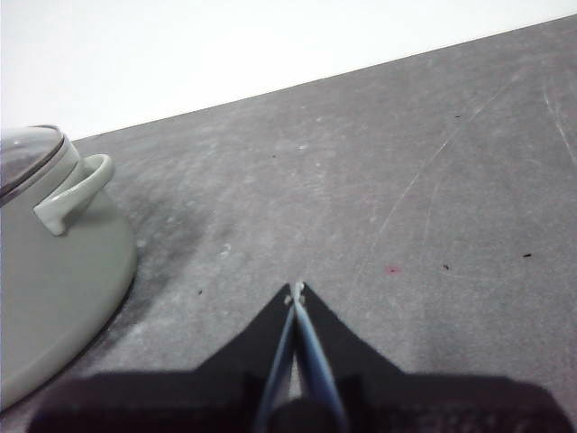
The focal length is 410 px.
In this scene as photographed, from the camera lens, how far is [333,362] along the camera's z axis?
0.269 ft

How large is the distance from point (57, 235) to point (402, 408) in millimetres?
283

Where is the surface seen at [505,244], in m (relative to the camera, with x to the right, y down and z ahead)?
(0.147, 0.020, 0.286)

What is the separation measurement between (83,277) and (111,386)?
272mm

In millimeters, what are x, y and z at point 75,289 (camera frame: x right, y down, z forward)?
(-155, 52, 287)

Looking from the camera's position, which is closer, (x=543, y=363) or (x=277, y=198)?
(x=543, y=363)

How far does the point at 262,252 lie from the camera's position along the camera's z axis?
0.36 meters

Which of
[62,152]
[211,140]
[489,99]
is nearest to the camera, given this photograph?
[62,152]

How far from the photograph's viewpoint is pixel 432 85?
0.56m

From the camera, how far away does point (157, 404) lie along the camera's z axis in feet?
0.17

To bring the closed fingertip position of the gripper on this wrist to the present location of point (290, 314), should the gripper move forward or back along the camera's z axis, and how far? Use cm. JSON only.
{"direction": "back", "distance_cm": 2.6}

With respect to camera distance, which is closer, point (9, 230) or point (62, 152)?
point (9, 230)

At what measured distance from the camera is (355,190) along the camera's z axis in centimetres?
39.7

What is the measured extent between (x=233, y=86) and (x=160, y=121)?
0.16m

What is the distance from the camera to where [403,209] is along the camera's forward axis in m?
0.35

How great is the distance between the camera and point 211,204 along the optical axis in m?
0.46

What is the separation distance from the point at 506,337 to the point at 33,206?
29.9 centimetres

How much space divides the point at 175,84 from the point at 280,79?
0.655ft

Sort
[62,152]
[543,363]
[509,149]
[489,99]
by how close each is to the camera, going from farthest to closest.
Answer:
[489,99], [509,149], [62,152], [543,363]

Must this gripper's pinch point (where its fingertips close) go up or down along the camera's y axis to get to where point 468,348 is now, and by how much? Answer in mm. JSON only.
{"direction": "down", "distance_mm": 49}

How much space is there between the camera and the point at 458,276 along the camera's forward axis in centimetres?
27.4

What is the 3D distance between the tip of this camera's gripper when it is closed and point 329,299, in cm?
16.3

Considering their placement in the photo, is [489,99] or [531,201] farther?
[489,99]

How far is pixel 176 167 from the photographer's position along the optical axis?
1.891ft

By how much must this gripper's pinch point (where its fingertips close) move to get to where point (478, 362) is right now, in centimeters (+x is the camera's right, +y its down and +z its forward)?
(9.9, 5.4, 8.8)

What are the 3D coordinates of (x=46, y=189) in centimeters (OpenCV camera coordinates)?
(-16.8, -1.7, 27.5)

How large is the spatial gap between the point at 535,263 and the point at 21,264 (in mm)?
328
